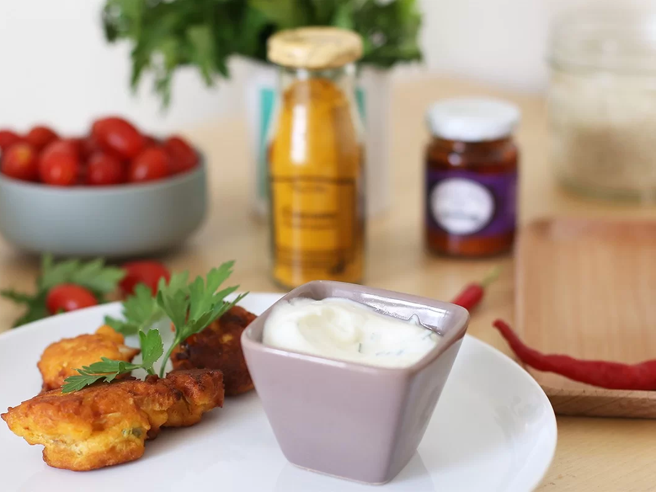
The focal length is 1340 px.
Question: Give me the longest visible dimension of the clear glass jar at (x=317, y=163). I need it in centimetres.
Answer: 12.8 centimeters

Question: What's the minimum gripper opening that fits around the clear glass jar at (x=317, y=163), in centimetres?
Answer: 4.6 centimeters

Question: Which is closer to where the photo was taken from, the parsley sprig at (x=172, y=306) or the bowl of cherry tomatoes at (x=96, y=191)?
Answer: the parsley sprig

Question: How wide is the grey ceramic bowl at (x=352, y=391) from the gripper's point of view, in centimetres?
Answer: 7.9 centimeters

